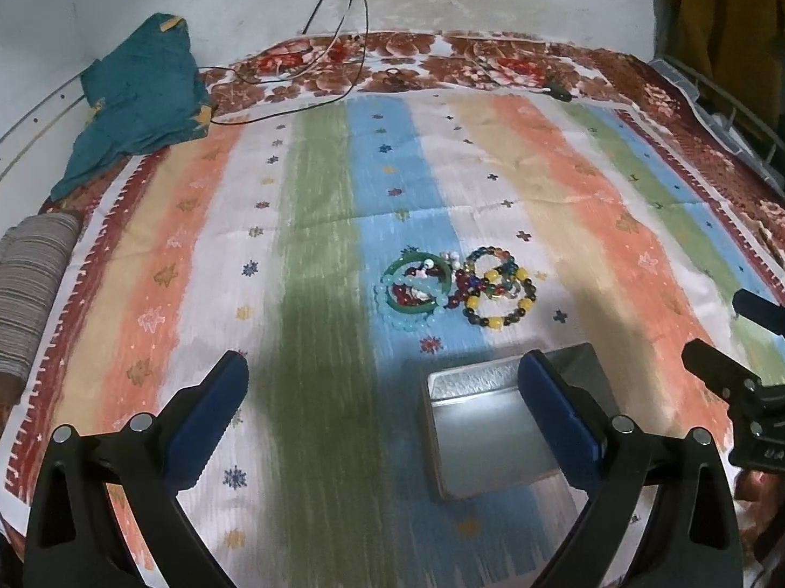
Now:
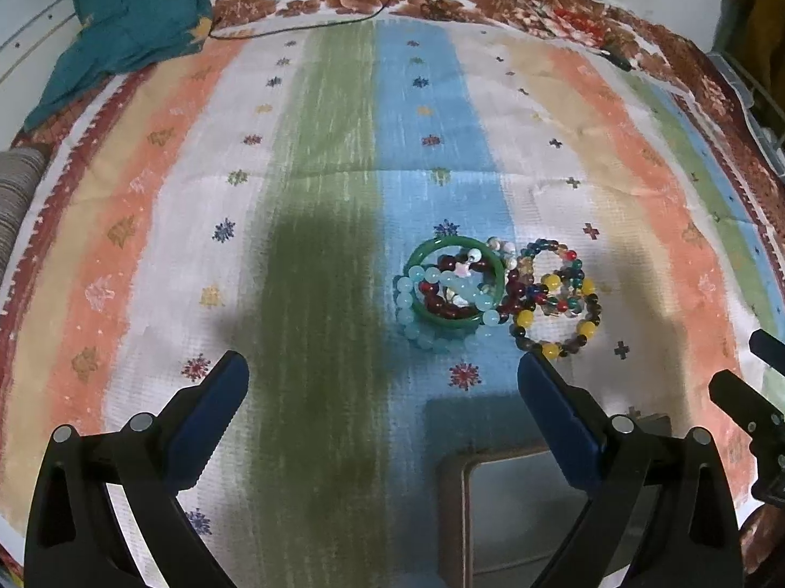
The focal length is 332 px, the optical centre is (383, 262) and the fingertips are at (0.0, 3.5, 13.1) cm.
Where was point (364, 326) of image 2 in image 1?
[354, 318]
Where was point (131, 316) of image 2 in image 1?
[181, 332]
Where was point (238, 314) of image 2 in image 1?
[265, 321]
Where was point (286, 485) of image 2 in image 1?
[305, 429]
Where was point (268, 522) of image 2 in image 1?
[291, 462]
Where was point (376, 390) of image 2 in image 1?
[366, 358]
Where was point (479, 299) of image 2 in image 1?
[435, 292]
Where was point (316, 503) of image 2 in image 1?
[327, 439]
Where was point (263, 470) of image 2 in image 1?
[288, 419]
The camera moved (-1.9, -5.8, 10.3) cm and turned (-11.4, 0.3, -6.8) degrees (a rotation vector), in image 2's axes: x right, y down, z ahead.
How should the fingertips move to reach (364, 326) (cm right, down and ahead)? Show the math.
Same point in image 1: (354, 318)
Lens distortion: small
Corrected for the turn = (354, 318) rotated by (11.4, -0.3, 6.8) degrees = (350, 248)
Disparity in y = 248 - 326 = -78 px
Pixels from centre = 248 - 262 = -14 px
Depth = (focal length * move down - pixels from centre * move ahead) / disparity = (332 * (-5.8) - (-14) * 10.3) / (-78) = (-1925.6 - (-144.2)) / (-78) = -1781.4 / (-78) = 22.8 cm
Right of the camera = (x - centre x) * depth / focal length = (364 - 383) * 22.8 / 332 = -1.3 cm
Down from the camera = (y - centre y) * depth / focal length = (326 - 262) * 22.8 / 332 = 4.4 cm
From the fingertips = (right, down, depth) - fingertips = (-1.3, 4.4, 22.8) - (0.0, 3.5, 13.1) = (-1.3, 0.9, 9.7) cm
Between the fingers? no
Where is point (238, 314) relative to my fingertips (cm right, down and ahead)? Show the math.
Same point in image 1: (265, 321)
Lens distortion: small
Corrected for the turn = (265, 321) rotated by (11.4, -0.3, 6.8) degrees = (262, 240)
Disparity in y = 240 - 314 = -74 px
Pixels from centre = 240 - 262 = -22 px
Depth = (focal length * move down - pixels from centre * move ahead) / disparity = (332 * (-5.8) - (-22) * 10.3) / (-74) = (-1925.6 - (-226.6)) / (-74) = -1699 / (-74) = 23.0 cm
Right of the camera ≈ -10.9 cm
Down from the camera ≈ 3.9 cm
From the fingertips = (right, down, depth) - fingertips = (-10.9, 3.9, 23.0) - (0.0, 3.5, 13.1) = (-10.9, 0.4, 9.9) cm
Between the fingers? no
